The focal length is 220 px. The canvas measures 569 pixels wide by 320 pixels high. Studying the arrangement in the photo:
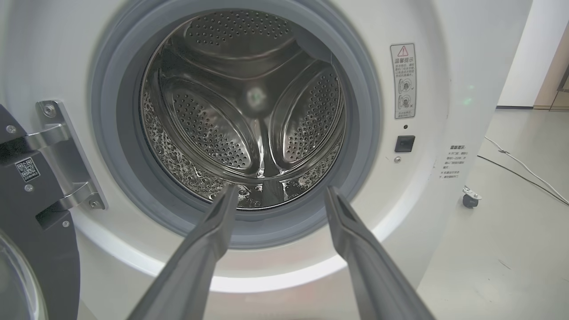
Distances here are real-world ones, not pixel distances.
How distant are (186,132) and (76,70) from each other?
417mm

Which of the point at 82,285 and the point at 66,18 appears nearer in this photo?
the point at 66,18

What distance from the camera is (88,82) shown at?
0.21 meters

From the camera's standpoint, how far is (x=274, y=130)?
2.061 ft

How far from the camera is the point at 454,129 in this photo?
0.768 feet

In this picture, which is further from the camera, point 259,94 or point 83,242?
point 259,94

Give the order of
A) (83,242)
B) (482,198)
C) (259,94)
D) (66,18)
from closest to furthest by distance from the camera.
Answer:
(66,18) < (83,242) < (259,94) < (482,198)

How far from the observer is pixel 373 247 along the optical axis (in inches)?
2.73

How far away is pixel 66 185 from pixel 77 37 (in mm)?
166

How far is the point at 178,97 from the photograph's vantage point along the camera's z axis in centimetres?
57.1

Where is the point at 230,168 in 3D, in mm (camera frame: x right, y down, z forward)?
(-167, -10, 674)

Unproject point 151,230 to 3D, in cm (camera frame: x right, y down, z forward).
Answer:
(-18.7, 8.3, 30.4)

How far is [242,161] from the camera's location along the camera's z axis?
2.188 ft

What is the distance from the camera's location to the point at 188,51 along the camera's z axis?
0.51 metres

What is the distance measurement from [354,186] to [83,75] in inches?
12.64

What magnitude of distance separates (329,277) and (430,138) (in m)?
0.25

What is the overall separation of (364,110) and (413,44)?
2.94 inches

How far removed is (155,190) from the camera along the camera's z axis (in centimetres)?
29.3

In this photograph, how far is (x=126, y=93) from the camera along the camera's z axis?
0.24 m

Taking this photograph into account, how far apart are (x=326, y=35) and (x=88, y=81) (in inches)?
9.64

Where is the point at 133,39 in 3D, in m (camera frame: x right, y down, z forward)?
(-0.147, -0.129, 0.204)

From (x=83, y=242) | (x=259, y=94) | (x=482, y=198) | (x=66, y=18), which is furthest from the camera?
(x=482, y=198)
